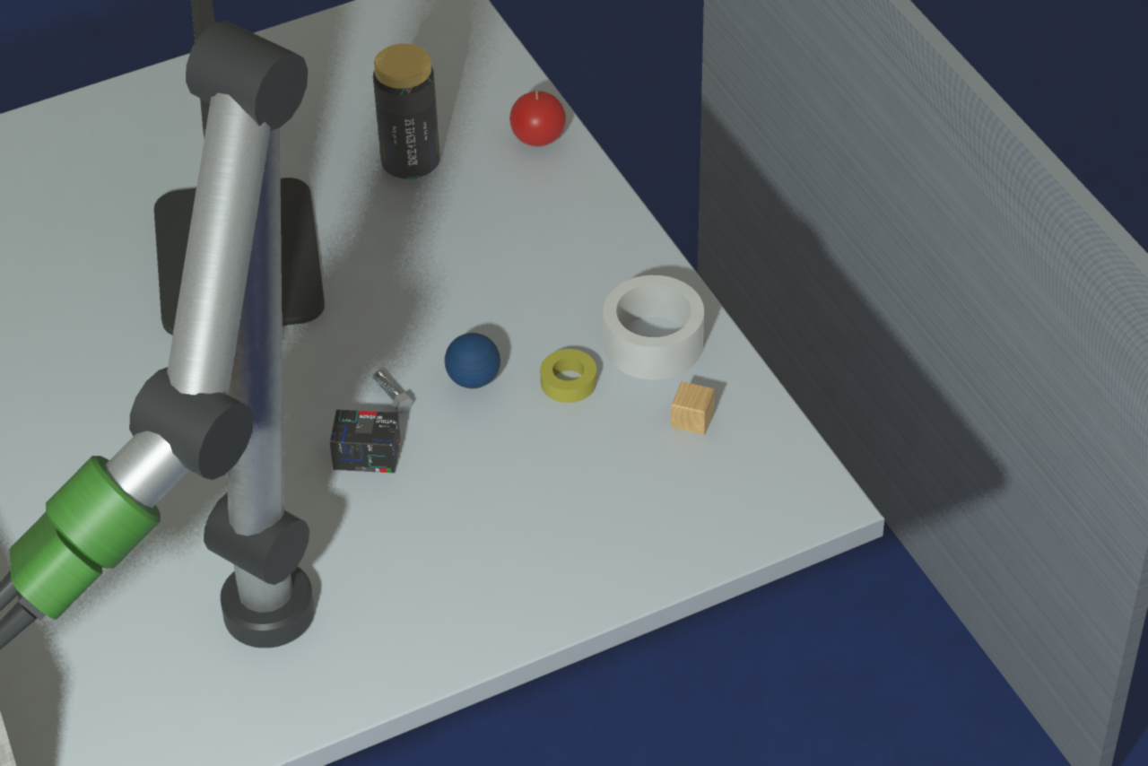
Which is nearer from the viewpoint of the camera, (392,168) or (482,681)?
(482,681)

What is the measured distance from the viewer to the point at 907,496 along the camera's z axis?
335.5cm

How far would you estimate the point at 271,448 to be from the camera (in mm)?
2318

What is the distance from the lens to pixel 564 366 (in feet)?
8.858

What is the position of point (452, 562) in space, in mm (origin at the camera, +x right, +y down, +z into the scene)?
(-116, 172, 2536)

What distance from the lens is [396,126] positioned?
2.845 m

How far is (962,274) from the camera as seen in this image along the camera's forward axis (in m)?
2.996

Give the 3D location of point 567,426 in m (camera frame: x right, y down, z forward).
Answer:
(-0.007, 0.043, 2.653)

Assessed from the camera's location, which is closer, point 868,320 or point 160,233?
point 160,233

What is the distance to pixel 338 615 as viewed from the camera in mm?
2494

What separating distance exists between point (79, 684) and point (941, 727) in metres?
1.200

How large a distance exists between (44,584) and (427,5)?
1.264m

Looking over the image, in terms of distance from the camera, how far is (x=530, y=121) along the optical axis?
2.898 m

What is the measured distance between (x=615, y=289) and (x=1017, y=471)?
23.67 inches

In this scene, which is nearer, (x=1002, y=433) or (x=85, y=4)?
(x=1002, y=433)

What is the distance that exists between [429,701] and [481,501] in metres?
0.243

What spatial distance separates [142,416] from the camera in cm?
204.6
